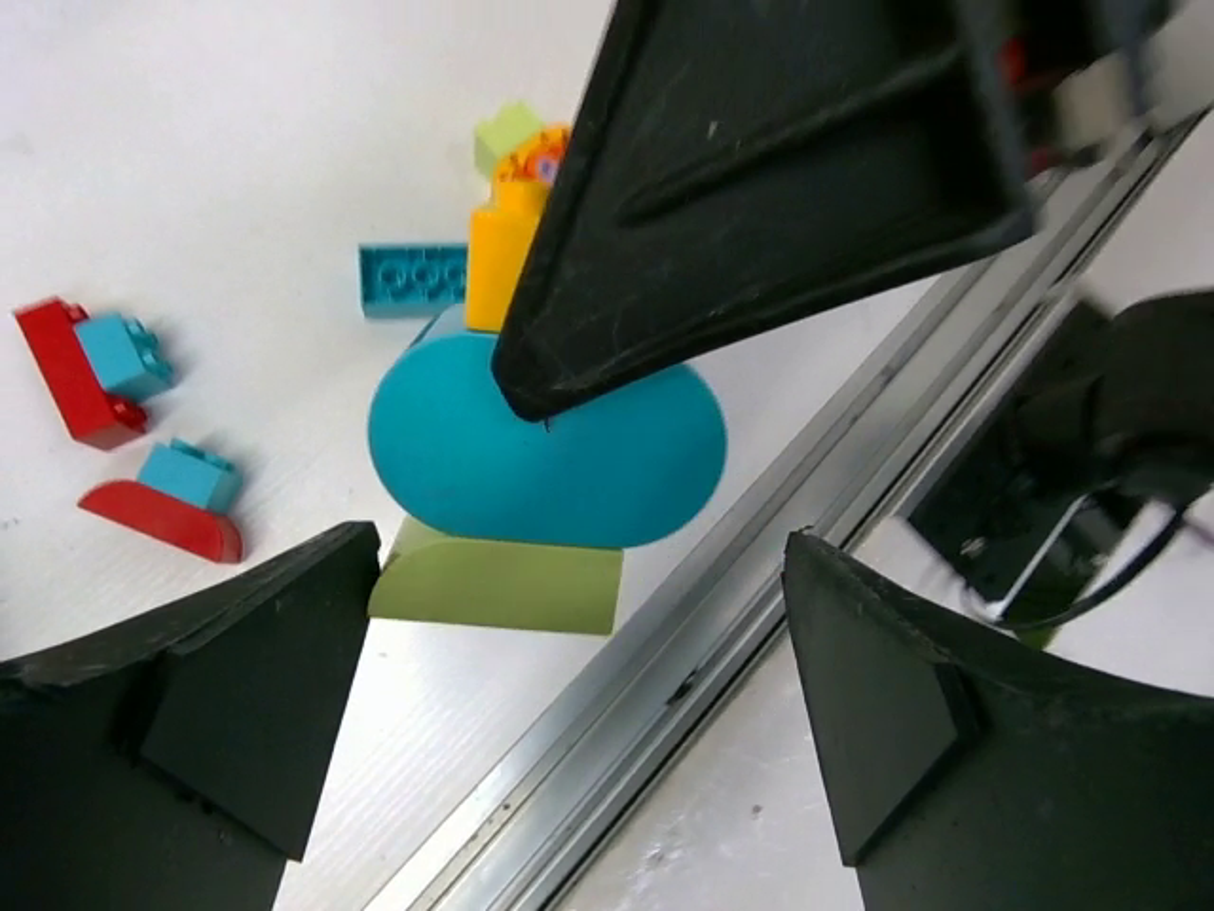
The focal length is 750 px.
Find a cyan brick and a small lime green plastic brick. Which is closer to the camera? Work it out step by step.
Cyan brick: pixel (186, 473), depth ≈ 32.5 cm
Small lime green plastic brick: pixel (499, 133), depth ≈ 38.0 cm
Comparison: 32.5 < 38.0
Closer to the camera: cyan brick
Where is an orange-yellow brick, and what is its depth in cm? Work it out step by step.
Pixel: (503, 226)
Opposite edges: (467, 326), (518, 181)
Apparent span = √((518 - 467)² + (326 - 181)²) = 154 px
True span ≈ 2.7 cm
Depth = focal length · true span / apparent span = 750 · 2.7 / 154 = 13.1 cm
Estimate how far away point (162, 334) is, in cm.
36.1
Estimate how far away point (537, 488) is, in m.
0.134
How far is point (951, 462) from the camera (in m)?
0.432
